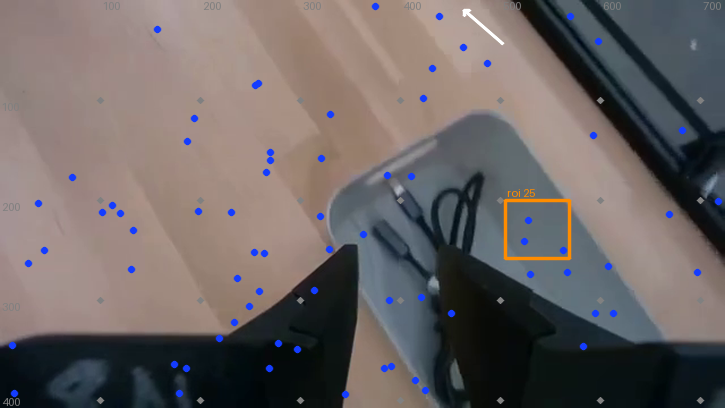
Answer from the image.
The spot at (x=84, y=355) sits 3.3 cm from the camera.
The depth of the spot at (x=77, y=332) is 24.4 cm.
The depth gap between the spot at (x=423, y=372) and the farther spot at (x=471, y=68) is 8.1 cm.
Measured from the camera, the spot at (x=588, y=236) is 23.8 cm away.
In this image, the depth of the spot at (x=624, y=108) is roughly 34.6 cm.
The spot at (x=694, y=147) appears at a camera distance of 33.7 cm.
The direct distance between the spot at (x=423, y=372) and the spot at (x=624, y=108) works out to 30.7 cm.
